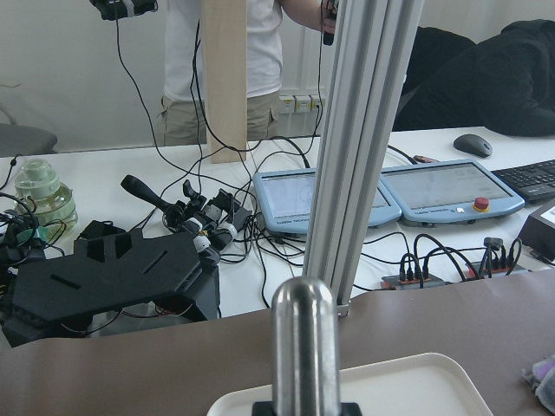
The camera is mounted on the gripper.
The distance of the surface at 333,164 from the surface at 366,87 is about 3.1 in.
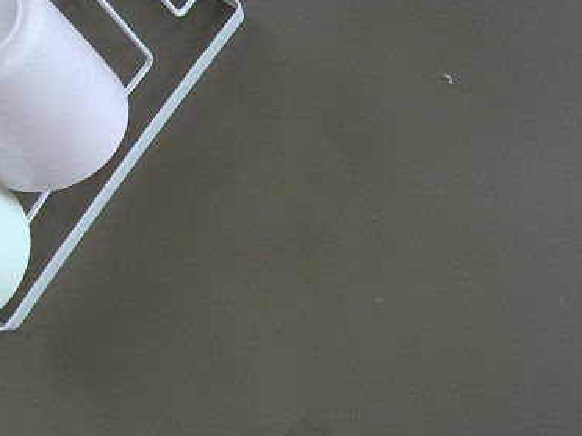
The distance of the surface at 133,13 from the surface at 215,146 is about 3.7 in.
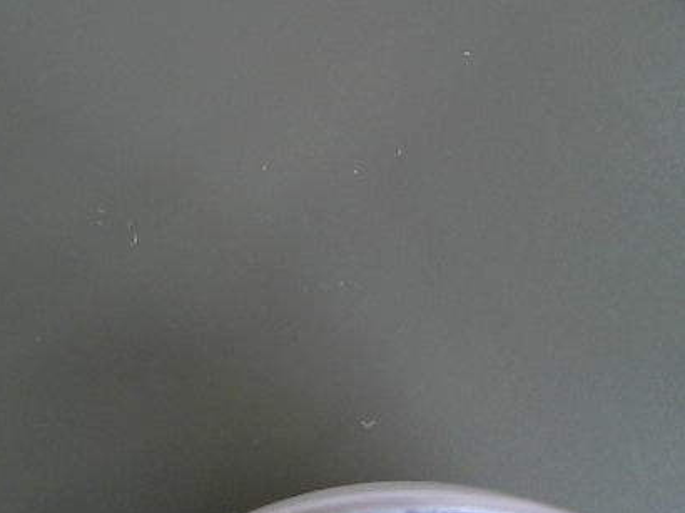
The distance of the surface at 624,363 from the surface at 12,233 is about 7.9 in.
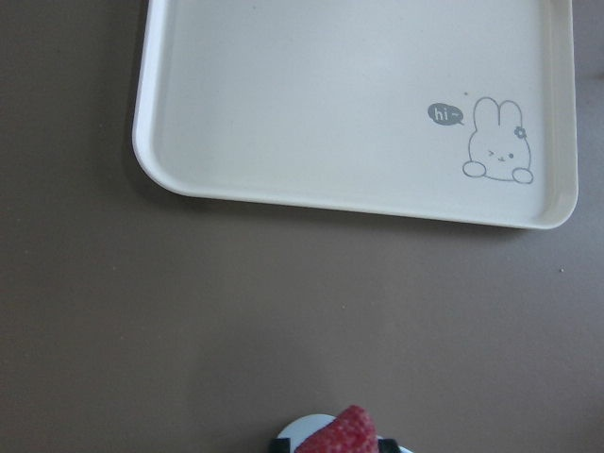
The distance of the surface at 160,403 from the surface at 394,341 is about 5.7 in.
